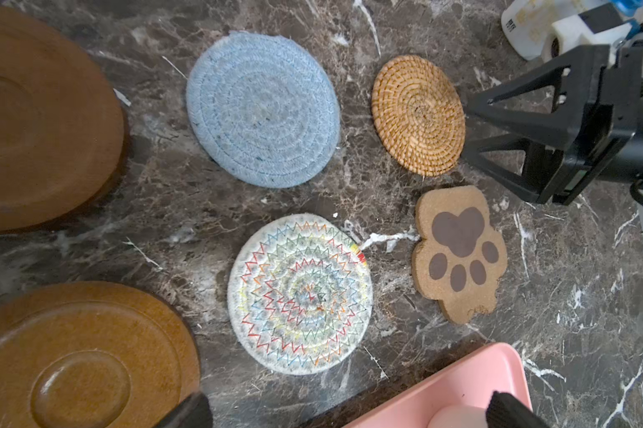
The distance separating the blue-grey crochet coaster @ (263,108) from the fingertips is 18.7 cm.
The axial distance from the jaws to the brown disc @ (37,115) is 9.9 cm.
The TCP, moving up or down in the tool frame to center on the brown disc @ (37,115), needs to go 8.1 cm up.
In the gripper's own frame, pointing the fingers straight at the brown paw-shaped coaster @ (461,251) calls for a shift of 10.6 cm right and 3.4 cm down.
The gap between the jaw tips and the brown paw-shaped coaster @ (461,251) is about 20.8 cm.
